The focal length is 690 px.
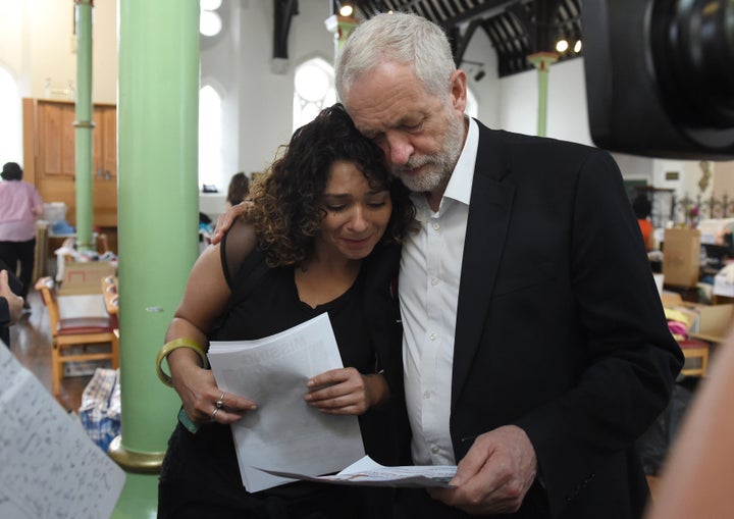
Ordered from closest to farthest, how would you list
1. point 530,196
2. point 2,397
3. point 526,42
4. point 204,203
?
point 2,397 → point 530,196 → point 204,203 → point 526,42

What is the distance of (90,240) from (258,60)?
7.56m

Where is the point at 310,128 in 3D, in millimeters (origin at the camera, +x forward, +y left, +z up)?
(1642, 135, 312)

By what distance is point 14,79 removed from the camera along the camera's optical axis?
519 inches

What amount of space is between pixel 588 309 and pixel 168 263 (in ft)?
6.28

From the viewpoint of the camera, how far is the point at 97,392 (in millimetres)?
3834

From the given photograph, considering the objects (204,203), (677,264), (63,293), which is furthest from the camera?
(204,203)

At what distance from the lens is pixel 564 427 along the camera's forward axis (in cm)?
129

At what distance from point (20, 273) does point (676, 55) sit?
33.5 ft

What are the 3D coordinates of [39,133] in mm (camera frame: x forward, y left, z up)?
(12484, 5956, 2297)

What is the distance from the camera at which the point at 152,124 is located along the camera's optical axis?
270cm

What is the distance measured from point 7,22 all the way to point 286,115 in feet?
18.9

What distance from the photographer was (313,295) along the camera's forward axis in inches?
65.8

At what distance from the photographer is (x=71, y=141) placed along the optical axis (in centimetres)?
1262

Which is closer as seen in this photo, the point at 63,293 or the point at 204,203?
the point at 63,293

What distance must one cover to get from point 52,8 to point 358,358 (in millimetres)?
13916

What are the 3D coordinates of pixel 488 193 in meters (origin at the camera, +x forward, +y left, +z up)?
(1.45, -0.26, 0.14)

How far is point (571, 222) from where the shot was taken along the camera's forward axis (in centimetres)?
136

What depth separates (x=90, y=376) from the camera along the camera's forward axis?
19.2 feet

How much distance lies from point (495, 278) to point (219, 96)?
597 inches

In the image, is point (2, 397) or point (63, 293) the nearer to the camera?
point (2, 397)

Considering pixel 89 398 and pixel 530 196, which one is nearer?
pixel 530 196

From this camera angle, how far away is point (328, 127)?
161 cm
